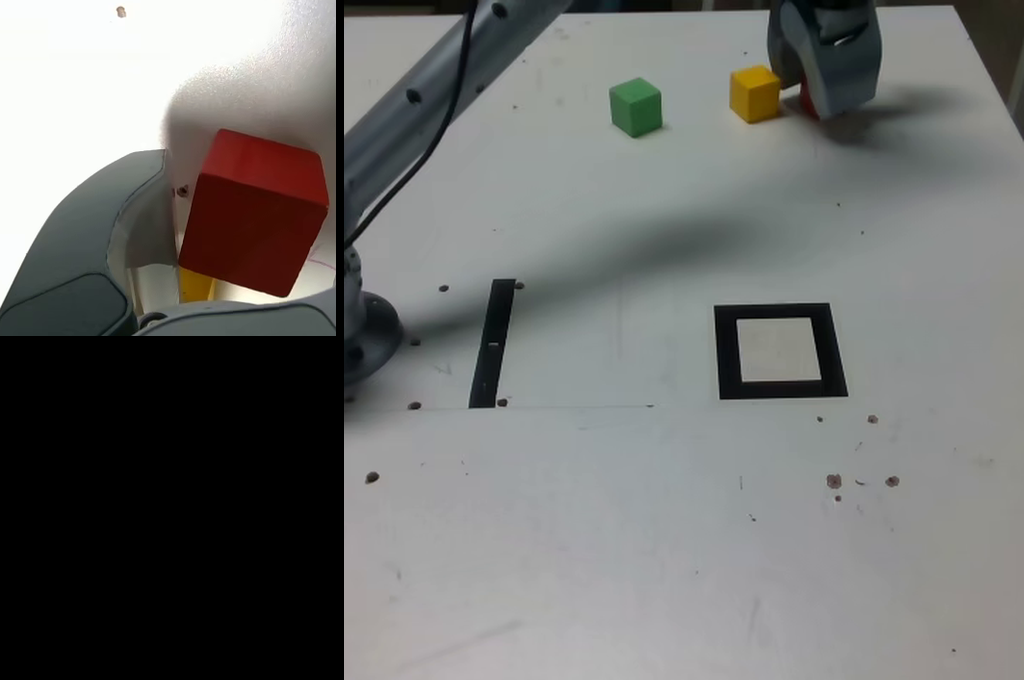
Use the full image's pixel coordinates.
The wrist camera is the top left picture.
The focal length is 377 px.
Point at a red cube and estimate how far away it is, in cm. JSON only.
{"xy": [254, 211], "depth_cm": 11.2}
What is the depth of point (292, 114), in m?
0.14
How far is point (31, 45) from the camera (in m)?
0.15
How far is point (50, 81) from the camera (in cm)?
15.9
